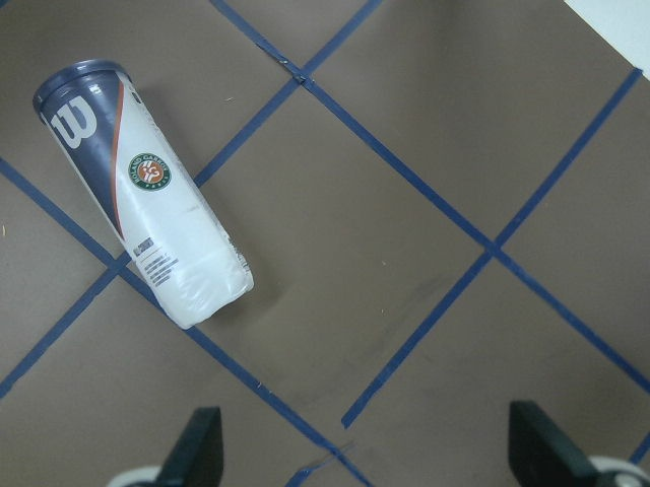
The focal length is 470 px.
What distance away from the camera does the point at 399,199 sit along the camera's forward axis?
43.8 cm

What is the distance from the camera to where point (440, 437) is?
429mm

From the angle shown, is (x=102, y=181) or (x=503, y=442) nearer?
(x=102, y=181)

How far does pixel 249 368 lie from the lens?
41.9cm

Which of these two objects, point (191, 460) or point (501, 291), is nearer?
point (191, 460)

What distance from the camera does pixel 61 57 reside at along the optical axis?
421 mm

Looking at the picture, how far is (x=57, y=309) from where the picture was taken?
409mm

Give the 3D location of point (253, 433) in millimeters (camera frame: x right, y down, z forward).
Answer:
(-64, 167, 416)

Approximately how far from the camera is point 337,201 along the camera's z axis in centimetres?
43.4

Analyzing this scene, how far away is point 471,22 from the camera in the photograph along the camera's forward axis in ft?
1.488

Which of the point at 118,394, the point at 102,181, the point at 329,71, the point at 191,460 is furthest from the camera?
the point at 329,71

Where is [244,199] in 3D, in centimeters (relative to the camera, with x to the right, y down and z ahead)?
(-7.4, -4.2, 42.7)

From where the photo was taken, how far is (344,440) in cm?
42.2

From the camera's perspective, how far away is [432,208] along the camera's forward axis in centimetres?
44.0

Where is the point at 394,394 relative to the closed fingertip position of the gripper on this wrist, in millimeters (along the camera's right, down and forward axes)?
(50, 78, 268)

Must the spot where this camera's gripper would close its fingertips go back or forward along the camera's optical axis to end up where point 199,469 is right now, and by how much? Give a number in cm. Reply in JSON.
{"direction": "back", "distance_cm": 3.9}

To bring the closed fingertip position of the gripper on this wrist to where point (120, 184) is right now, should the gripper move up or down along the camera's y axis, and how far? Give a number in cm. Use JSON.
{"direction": "up", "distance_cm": 10.3}

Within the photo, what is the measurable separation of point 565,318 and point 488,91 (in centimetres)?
22.7

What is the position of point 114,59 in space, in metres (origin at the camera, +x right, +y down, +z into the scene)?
(-0.192, -0.168, 0.425)

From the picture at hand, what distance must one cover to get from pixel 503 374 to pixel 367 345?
0.131 m

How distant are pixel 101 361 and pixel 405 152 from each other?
33.1 centimetres

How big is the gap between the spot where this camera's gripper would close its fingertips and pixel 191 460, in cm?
6.4

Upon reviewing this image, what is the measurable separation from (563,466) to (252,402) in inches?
13.42

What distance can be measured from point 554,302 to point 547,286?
0.016m

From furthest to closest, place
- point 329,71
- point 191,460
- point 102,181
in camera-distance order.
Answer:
point 329,71
point 102,181
point 191,460

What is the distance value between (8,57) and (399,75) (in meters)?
0.354

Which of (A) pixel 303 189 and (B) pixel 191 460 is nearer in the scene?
(B) pixel 191 460
